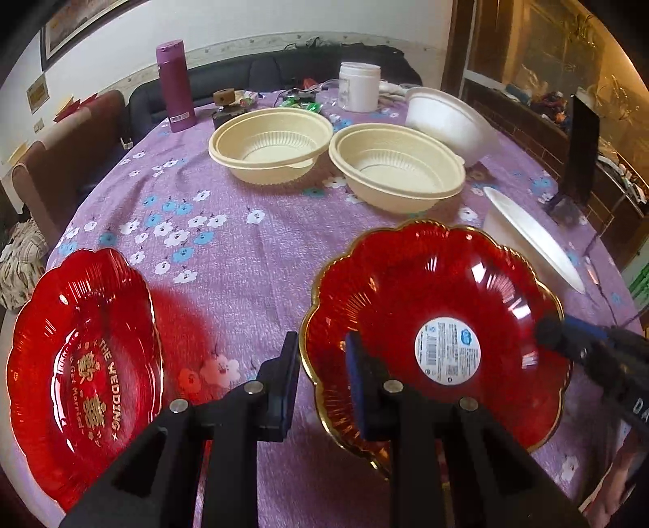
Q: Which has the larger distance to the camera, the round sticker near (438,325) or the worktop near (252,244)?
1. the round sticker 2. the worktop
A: 2
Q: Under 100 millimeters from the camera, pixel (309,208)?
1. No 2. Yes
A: 1
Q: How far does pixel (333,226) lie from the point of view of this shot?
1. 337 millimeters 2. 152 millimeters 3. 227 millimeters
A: 3
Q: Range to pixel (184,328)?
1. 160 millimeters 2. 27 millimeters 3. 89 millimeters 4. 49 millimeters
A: 1
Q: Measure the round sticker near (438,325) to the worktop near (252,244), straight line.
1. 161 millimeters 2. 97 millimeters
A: 1
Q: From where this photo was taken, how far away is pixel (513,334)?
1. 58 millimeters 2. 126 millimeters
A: 2
